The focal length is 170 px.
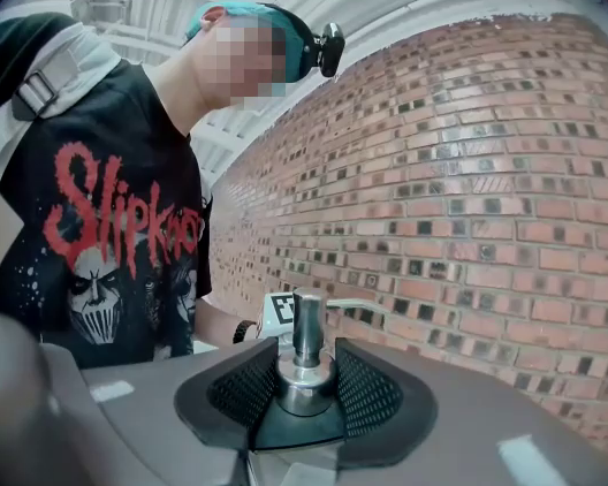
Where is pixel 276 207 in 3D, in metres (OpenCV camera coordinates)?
(-0.149, -0.194, 0.950)

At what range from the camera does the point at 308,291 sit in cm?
9.3

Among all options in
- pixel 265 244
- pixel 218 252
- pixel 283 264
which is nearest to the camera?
pixel 283 264

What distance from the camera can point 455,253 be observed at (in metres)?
0.377

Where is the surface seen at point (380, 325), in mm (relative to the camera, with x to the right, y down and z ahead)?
(251, 269, 506)

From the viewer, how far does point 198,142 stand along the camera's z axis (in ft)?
7.096

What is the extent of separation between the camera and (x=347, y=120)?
0.656 meters

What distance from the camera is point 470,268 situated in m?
0.345

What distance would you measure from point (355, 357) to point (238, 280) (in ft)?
4.164

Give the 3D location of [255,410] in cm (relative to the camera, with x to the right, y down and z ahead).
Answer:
(-2.8, 9.3, 7.2)

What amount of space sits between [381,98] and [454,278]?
0.692 m

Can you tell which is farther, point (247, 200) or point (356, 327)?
point (247, 200)

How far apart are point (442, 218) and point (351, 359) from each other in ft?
1.656

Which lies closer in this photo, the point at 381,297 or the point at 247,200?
the point at 381,297

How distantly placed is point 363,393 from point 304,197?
0.787 m

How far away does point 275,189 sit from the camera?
97.2 centimetres

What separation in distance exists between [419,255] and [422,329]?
223mm

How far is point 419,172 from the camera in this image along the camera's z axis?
17.97 inches

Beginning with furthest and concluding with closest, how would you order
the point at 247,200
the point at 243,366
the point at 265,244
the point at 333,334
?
the point at 247,200 > the point at 265,244 > the point at 333,334 > the point at 243,366

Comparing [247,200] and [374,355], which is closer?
[374,355]

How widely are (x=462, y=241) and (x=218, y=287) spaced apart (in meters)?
1.775

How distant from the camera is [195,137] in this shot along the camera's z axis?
2.076m

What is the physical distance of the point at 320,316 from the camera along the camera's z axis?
0.294ft
